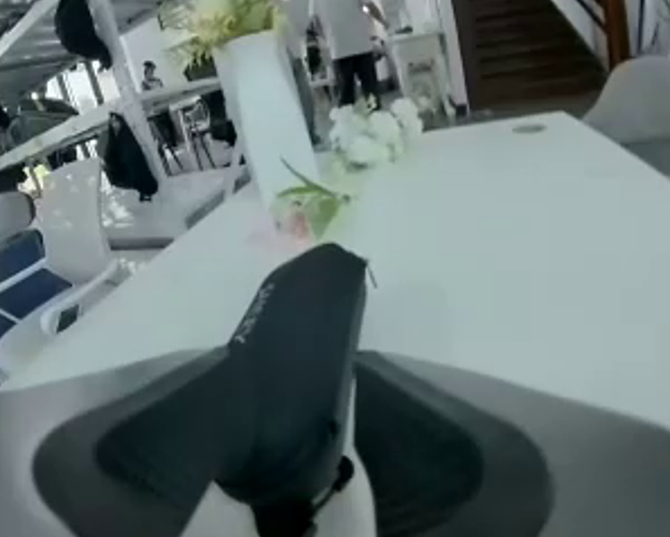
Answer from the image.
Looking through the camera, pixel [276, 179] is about 0.442 metres away.
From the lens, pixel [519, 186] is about 0.371 metres away.
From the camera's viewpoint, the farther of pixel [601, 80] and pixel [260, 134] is pixel [601, 80].
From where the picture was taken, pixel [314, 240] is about 0.372 metres away.
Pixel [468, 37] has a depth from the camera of 2.380 metres.
